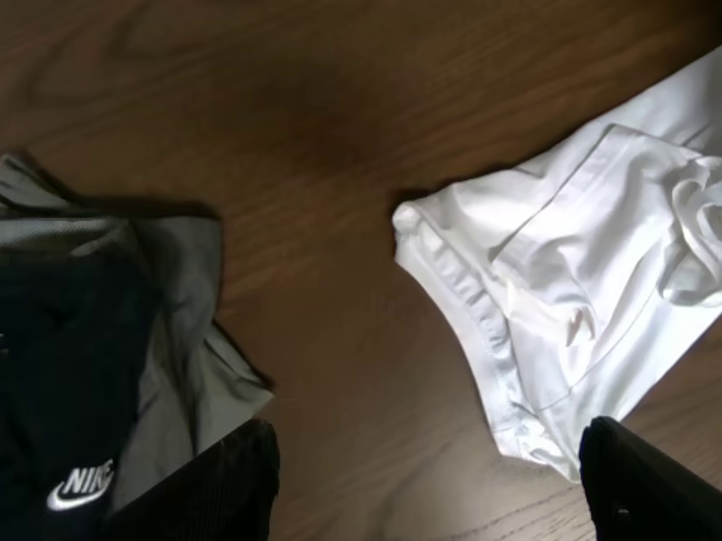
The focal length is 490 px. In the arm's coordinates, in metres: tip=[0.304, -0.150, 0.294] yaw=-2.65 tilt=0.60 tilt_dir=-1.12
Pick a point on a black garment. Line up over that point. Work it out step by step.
Black garment: at (47, 314)
Going straight down, the gripper lands at: (418, 364)
Gap right in the image ≈ -0.224 m
Gap up in the image ≈ 0.031 m
Image right, in the arm's axes = (cos(yaw), sin(yaw)) = (cos(-2.65), sin(-2.65)) = (-0.882, -0.472)
Image up, in the arm's axes = (-sin(yaw), cos(yaw)) = (0.472, -0.882)
Move = gap right * image right + gap up * image up = -0.224 * (-0.882, -0.472) + 0.031 * (0.472, -0.882) = (0.212, 0.078) m
Goal = tip + move = (0.304, -0.150) + (0.212, 0.078) = (0.516, -0.072) m
Distance to move = sqrt(0.212^2 + 0.078^2) = 0.226 m
Lined up before moving (within 0.02 m)? 0.226 >= 0.02, so no
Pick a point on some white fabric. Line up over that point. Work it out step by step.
White fabric: at (582, 254)
Going straight down, the gripper lands at: (418, 364)
Gap right in the image ≈ 0.129 m
Gap up in the image ≈ 0.089 m
Image right, in the arm's axes = (cos(yaw), sin(yaw)) = (cos(-2.65), sin(-2.65)) = (-0.882, -0.472)
Image up, in the arm's axes = (-sin(yaw), cos(yaw)) = (0.472, -0.882)
Move = gap right * image right + gap up * image up = 0.129 * (-0.882, -0.472) + 0.089 * (0.472, -0.882) = (-0.072, -0.139) m
Goal = tip + move = (0.304, -0.150) + (-0.072, -0.139) = (0.232, -0.289) m
Distance to move = sqrt((-0.072)^2 + (-0.139)^2) = 0.157 m
Lined up before moving (within 0.02 m)? 0.157 >= 0.02, so no
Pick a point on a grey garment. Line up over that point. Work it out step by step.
Grey garment: at (205, 392)
Going straight down, the gripper lands at: (418, 364)
Gap right in the image ≈ -0.157 m
Gap up in the image ≈ -0.022 m
Image right, in the arm's axes = (cos(yaw), sin(yaw)) = (cos(-2.65), sin(-2.65)) = (-0.882, -0.472)
Image up, in the arm's axes = (-sin(yaw), cos(yaw)) = (0.472, -0.882)
Move = gap right * image right + gap up * image up = -0.157 * (-0.882, -0.472) + (-0.022) * (0.472, -0.882) = (0.128, 0.094) m
Goal = tip + move = (0.304, -0.150) + (0.128, 0.094) = (0.432, -0.056) m
Distance to move = sqrt(0.128^2 + 0.094^2) = 0.159 m
Lined up before moving (within 0.02 m)? 0.159 >= 0.02, so no
